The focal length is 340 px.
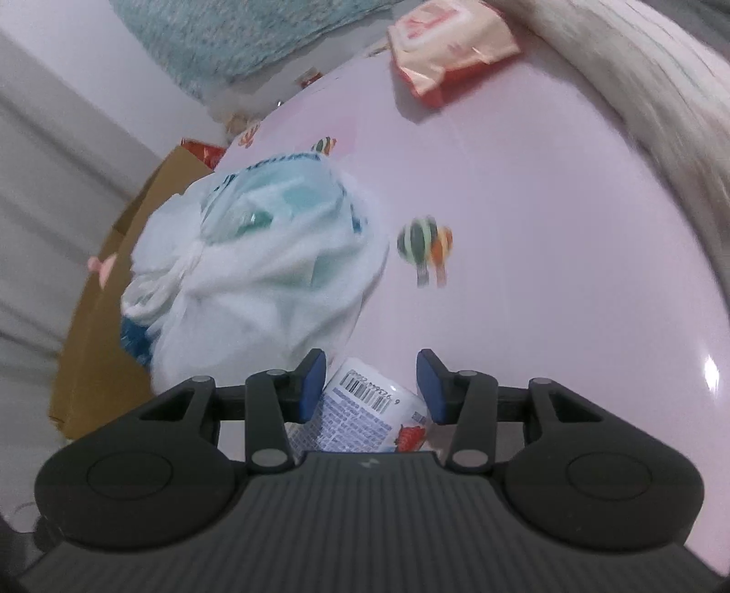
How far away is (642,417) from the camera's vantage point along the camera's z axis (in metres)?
0.101

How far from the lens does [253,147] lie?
459 mm

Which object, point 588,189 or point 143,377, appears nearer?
point 588,189

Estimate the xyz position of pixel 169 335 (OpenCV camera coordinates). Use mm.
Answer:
(-121, 26, 177)

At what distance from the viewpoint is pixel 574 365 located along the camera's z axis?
0.129 m

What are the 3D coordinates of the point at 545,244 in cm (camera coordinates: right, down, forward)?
(9.0, -2.5, 15.8)

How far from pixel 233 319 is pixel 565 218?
0.616 ft

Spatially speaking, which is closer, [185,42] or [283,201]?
[283,201]

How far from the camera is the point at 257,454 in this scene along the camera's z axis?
2.37 inches

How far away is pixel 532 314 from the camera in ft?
0.492

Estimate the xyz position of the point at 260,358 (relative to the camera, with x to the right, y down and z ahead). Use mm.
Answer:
(-62, 37, 182)

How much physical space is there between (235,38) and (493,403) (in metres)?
1.750

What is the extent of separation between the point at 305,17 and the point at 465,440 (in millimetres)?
1752

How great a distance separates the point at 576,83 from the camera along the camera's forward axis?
179 millimetres

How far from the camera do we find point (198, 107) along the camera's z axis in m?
1.363

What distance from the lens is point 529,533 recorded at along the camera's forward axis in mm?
39

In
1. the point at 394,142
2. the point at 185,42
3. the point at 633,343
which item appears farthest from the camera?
the point at 185,42

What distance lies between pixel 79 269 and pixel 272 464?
172.5 centimetres

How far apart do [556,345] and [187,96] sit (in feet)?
5.965

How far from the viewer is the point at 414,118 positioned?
0.261m

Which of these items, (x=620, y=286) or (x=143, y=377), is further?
(x=143, y=377)

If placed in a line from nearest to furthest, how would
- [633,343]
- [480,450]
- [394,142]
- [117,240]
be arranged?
[480,450]
[633,343]
[394,142]
[117,240]

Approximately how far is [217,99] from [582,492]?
6.045 ft
